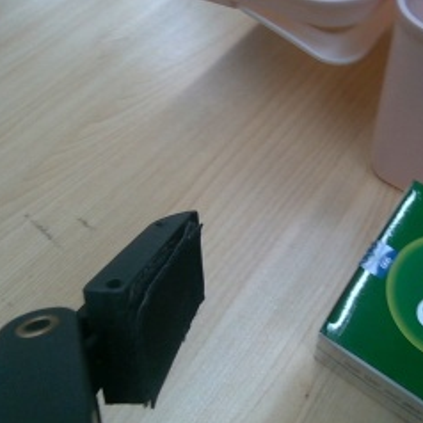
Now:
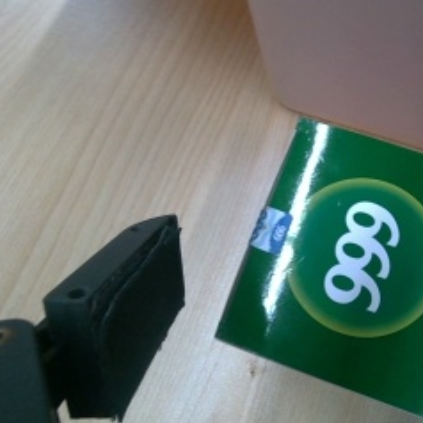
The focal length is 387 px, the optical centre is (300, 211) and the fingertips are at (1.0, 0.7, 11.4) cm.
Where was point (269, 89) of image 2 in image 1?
[367, 159]
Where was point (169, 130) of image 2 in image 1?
[277, 173]
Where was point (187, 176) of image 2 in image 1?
[284, 213]
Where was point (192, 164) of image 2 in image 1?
[291, 204]
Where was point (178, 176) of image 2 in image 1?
[277, 211]
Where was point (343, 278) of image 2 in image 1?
out of view
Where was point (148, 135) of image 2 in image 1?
[259, 173]
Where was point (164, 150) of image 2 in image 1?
[269, 187]
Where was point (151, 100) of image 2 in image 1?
[268, 146]
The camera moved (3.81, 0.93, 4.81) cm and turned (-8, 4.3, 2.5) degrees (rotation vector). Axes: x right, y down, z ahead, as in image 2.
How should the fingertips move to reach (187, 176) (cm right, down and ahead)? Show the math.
Same point in image 1: (284, 213)
Lens distortion: small
With the camera's turn undone = (284, 213) rotated by (8, -4.3, -2.5) degrees = (253, 160)
Shift in x = 253 - 187 = 66 px
Pixels from centre = 253 - 300 = -47 px
Depth = (focal length * move right - pixels from centre * move ahead) / shift = (387 * 3.81 - (-47) * 4.81) / 66 = (1474.47 - (-226.07)) / 66 = 1700.54 / 66 = 25.8 cm
Right of the camera = (x - centre x) * depth / focal length = (187 - 300) * 25.8 / 387 = -7.5 cm
Down from the camera = (y - centre y) * depth / focal length = (176 - 211) * 25.8 / 387 = -2.3 cm
Offset = (right, down, depth) - fingertips = (-7.5, -2.3, 25.8) - (1.0, 0.7, 11.4) = (-8.5, -3.0, 14.4) cm
Between the fingers? no
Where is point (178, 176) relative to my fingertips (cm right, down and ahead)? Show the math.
Same point in image 1: (277, 211)
Lens distortion: small
With the camera's turn undone = (277, 211) rotated by (8, -4.3, -2.5) degrees = (246, 158)
Shift in x = 246 - 178 = 68 px
Pixels from centre = 246 - 300 = -54 px
Depth = (focal length * move right - pixels from centre * move ahead) / shift = (387 * 3.81 - (-54) * 4.81) / 68 = (1474.47 - (-259.74)) / 68 = 1734.21 / 68 = 25.5 cm
Right of the camera = (x - centre x) * depth / focal length = (178 - 300) * 25.5 / 387 = -8.0 cm
Down from the camera = (y - centre y) * depth / focal length = (176 - 211) * 25.5 / 387 = -2.3 cm
Offset = (right, down, depth) - fingertips = (-8.0, -2.3, 25.5) - (1.0, 0.7, 11.4) = (-9.0, -3.0, 14.1) cm
Between the fingers? no
